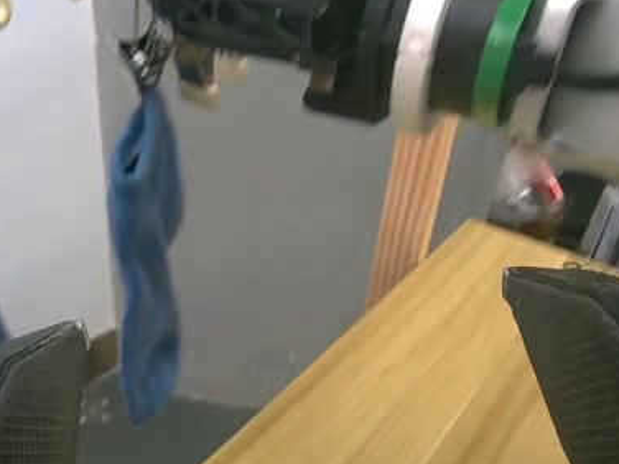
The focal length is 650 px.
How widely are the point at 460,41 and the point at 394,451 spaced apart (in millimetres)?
265

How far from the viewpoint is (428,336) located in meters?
0.487

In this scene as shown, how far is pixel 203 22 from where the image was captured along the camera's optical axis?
0.236m

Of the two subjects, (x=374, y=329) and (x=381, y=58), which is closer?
(x=381, y=58)

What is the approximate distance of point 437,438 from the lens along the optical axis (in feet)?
1.330

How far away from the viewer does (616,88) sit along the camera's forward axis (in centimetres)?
20.3

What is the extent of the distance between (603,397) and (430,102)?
0.502 feet

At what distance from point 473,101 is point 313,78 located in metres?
0.054

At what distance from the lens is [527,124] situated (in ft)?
0.699

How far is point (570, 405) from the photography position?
9.1 centimetres

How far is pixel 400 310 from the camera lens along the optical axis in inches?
20.06

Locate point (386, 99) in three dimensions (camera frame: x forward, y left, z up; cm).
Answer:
(22.8, -2.6, 4.4)

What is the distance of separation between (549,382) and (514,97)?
0.130 m

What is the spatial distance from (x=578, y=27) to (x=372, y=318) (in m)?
0.324

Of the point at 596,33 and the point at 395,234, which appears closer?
the point at 596,33

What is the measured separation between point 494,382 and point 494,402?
0.065 ft

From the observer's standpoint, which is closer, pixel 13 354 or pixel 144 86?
pixel 13 354

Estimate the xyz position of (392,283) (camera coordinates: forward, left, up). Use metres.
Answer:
(0.569, -0.071, -0.045)

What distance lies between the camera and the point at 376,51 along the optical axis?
0.220 m

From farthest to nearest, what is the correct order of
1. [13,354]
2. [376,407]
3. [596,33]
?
[376,407] > [596,33] > [13,354]

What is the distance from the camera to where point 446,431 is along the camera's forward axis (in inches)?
16.16

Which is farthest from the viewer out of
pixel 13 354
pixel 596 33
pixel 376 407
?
pixel 376 407

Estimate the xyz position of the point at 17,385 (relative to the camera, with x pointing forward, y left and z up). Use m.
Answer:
(0.074, 0.035, -0.018)
